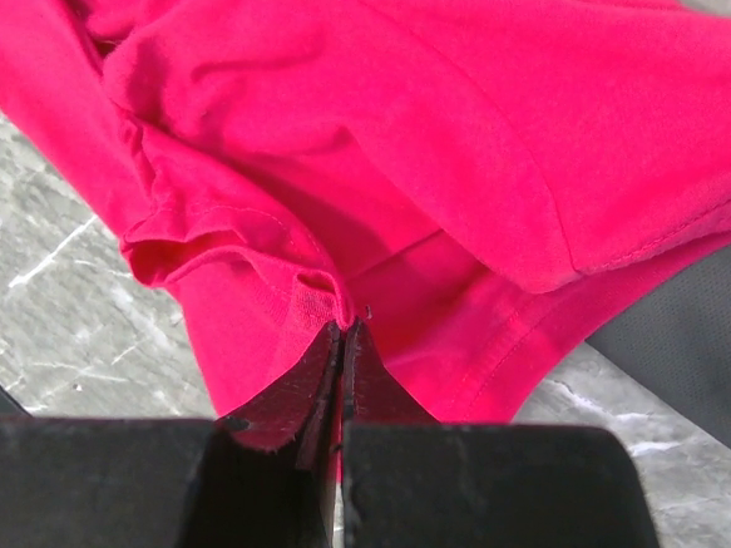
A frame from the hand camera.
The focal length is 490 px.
> What's the spatial distance between point (38, 230) and point (661, 500)?
Options: 11.4 cm | 65.2 cm | 20.4 cm | 36.5 cm
36.5 cm
> Say the depth of point (136, 251).
Options: 186.2 cm | 45.6 cm | 92.2 cm | 22.6 cm
22.6 cm
> Tell me the distance from the viewpoint to point (661, 500).
Options: 44.1 cm | 21.0 cm
21.0 cm
> If I'm looking through this camera, how far away is point (700, 187)?
Options: 19.9 cm | 13.7 cm | 9.4 cm | 28.9 cm
13.7 cm
> What's the camera's distance to point (395, 415)?
Options: 18.5 cm | 5.3 cm | 12.2 cm | 8.0 cm
8.0 cm
> Could you work out the distance between point (700, 187) and point (136, 251)?
Options: 21.9 cm | 12.1 cm | 6.7 cm | 39.6 cm
21.9 cm
> Could you estimate how far point (38, 230) is from the camera?
Options: 16.4 cm | 30.2 cm
30.2 cm
